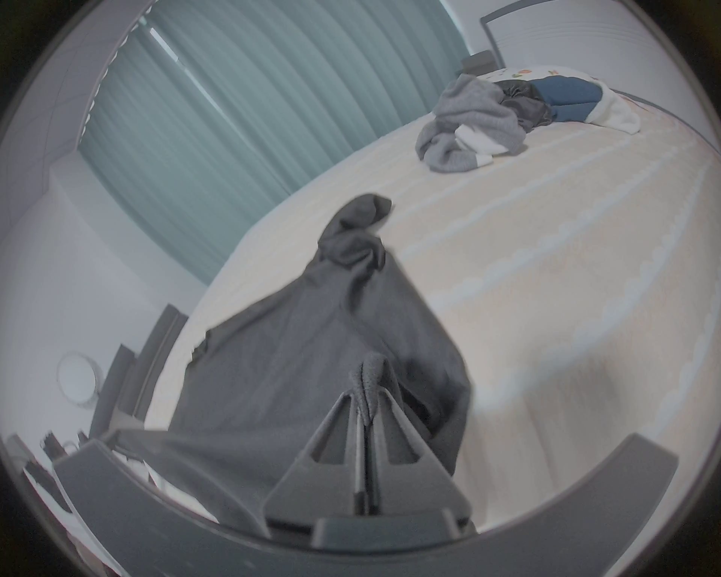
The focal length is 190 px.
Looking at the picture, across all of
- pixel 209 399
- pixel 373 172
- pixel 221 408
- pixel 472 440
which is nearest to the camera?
pixel 472 440

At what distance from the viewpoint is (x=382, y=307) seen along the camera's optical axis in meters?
0.15

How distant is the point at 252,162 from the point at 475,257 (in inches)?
65.61

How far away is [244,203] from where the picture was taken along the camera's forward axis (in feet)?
4.66

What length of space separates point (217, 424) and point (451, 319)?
0.28m

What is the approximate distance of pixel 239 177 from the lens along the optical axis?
49.55 inches

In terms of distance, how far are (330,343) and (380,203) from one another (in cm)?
19.4

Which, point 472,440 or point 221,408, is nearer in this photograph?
point 472,440

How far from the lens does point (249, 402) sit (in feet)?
0.57

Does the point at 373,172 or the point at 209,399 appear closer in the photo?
the point at 209,399

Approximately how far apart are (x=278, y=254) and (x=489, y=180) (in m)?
0.43

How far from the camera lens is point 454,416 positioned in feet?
0.29

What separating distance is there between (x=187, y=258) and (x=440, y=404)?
104.97 inches

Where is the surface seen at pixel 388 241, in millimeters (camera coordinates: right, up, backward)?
(35, 58, -230)

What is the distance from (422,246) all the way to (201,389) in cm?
39.9

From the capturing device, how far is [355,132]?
3.646 feet

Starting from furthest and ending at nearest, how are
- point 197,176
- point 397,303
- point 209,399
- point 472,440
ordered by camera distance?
1. point 197,176
2. point 209,399
3. point 397,303
4. point 472,440

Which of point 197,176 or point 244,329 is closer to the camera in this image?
point 244,329

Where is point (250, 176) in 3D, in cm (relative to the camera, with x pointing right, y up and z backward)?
(-86.4, 88.3, -126.8)

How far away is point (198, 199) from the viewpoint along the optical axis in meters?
1.32

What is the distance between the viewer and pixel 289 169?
126.6 centimetres

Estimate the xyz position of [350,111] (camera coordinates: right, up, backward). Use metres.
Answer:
(-0.064, 1.184, -1.006)

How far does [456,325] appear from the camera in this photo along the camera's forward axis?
0.13m
